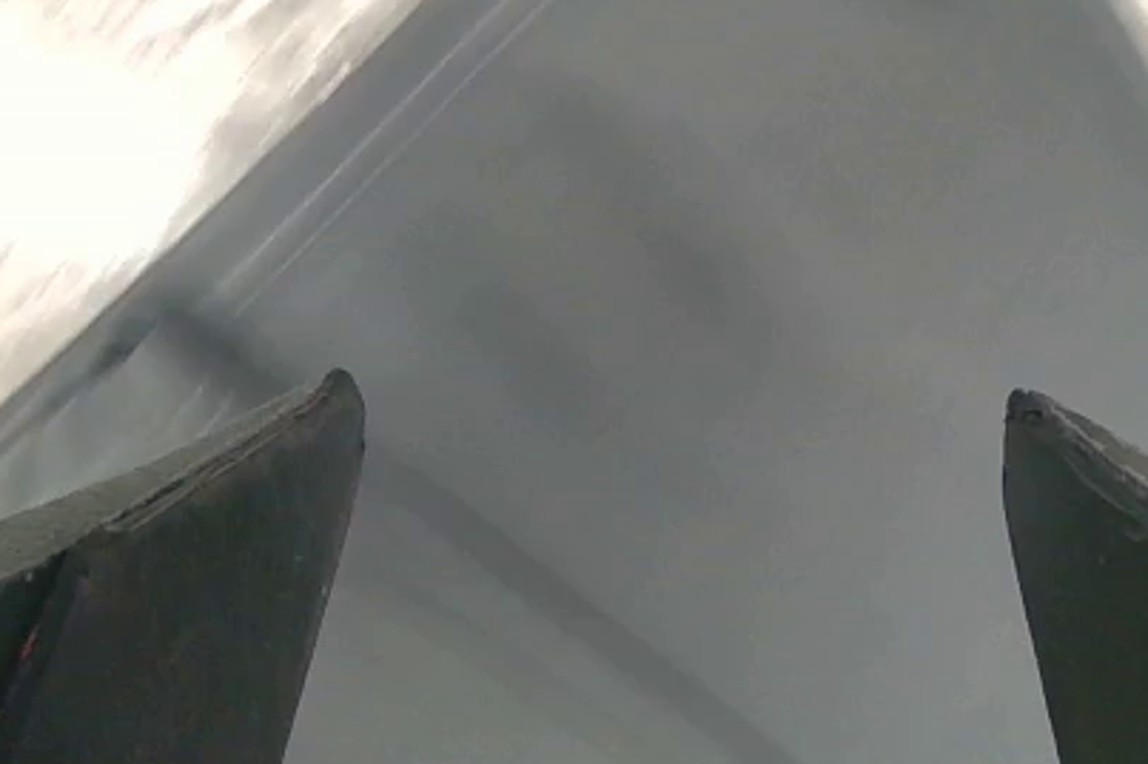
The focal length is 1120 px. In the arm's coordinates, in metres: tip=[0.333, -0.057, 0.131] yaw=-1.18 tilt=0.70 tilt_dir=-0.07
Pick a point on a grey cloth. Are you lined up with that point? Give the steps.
Grey cloth: at (779, 155)
Where the gripper would land if lowered vertically: (521, 222)
Gap right in the picture ≈ 0.064 m
Gap up in the picture ≈ 0.014 m
Picture right, in the arm's axes = (cos(yaw), sin(yaw)) = (cos(-1.18), sin(-1.18)) = (0.381, -0.925)
Picture up, in the arm's axes = (-sin(yaw), cos(yaw)) = (0.925, 0.381)
Move = gap right × picture right + gap up × picture up = 0.064 × (0.381, -0.925) + 0.014 × (0.925, 0.381) = (0.037, -0.054) m
Target = tip + move = (0.333, -0.057) + (0.037, -0.054) = (0.370, -0.111) m
Length of the move = √(0.037² + (-0.054)²) = 0.065 m
Lined up (within 0.02 m)? 0.065 ≥ 0.02, so no
